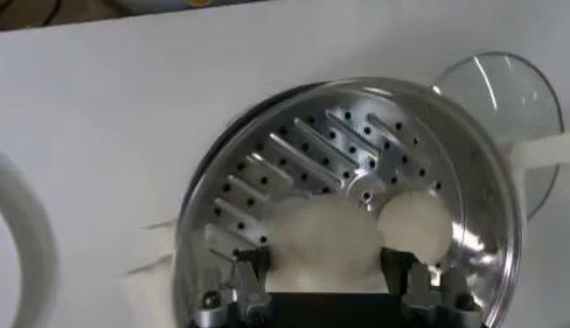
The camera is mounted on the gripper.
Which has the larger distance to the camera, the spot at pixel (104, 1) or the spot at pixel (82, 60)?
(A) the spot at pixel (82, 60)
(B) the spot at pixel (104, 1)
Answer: (B) the spot at pixel (104, 1)
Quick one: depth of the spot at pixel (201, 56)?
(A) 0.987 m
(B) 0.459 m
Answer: (B) 0.459 m
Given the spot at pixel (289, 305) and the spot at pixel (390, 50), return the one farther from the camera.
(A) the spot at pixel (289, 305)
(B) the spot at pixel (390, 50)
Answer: (B) the spot at pixel (390, 50)
